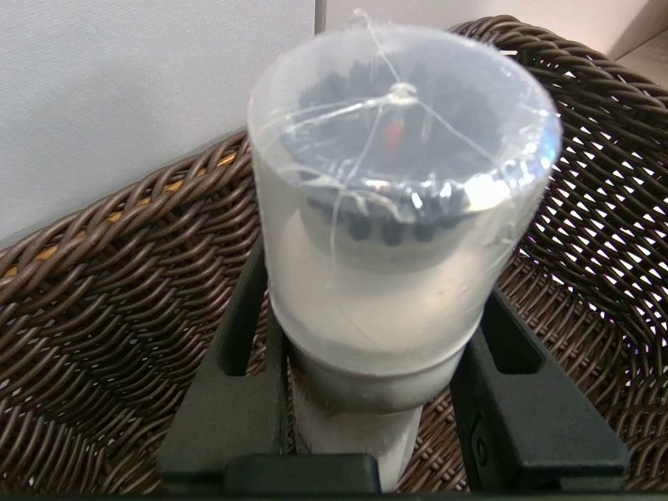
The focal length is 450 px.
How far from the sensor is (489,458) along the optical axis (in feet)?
0.243

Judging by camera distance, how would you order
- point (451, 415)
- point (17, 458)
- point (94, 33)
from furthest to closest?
1. point (451, 415)
2. point (17, 458)
3. point (94, 33)

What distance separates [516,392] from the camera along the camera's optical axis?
2.93 inches

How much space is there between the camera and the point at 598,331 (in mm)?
227

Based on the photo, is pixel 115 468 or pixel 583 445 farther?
pixel 115 468

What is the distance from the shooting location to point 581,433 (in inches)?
2.68

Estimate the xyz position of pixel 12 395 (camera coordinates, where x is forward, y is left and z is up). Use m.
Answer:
(0.137, 0.101, -0.046)

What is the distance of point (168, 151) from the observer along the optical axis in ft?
0.477

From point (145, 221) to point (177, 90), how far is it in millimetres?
41

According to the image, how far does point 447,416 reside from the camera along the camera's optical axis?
205mm

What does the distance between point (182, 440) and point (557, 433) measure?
57mm

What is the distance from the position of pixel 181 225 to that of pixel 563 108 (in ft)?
0.586

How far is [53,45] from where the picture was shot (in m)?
0.105

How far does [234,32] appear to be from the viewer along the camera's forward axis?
0.133 m

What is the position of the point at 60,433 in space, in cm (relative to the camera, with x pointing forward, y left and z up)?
(15.7, 9.8, -6.6)

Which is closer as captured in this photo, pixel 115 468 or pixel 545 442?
pixel 545 442

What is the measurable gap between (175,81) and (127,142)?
0.023 meters
